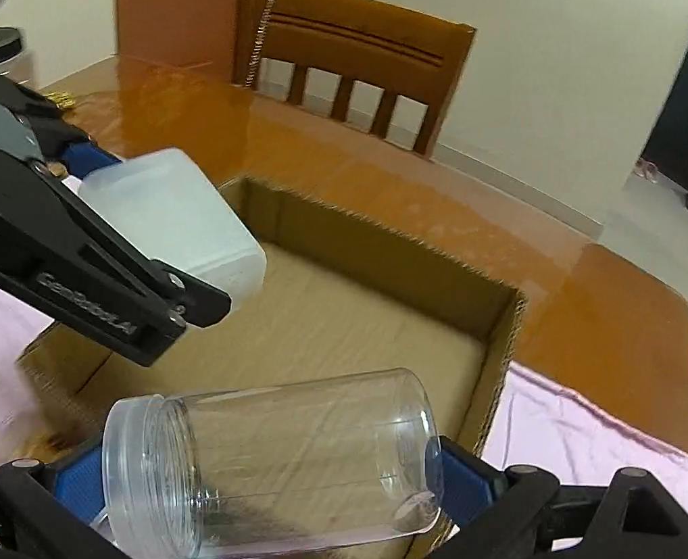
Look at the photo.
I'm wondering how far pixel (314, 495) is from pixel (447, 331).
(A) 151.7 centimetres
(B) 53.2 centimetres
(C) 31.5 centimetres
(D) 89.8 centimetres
C

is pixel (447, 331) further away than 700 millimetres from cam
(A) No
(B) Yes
A

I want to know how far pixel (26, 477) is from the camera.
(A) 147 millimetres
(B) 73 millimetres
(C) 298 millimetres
B

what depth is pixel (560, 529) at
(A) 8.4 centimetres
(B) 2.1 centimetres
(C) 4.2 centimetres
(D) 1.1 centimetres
A

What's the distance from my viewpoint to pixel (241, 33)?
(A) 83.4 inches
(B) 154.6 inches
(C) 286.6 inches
A

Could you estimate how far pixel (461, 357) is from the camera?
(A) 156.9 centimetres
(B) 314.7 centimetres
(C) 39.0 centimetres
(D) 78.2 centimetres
C

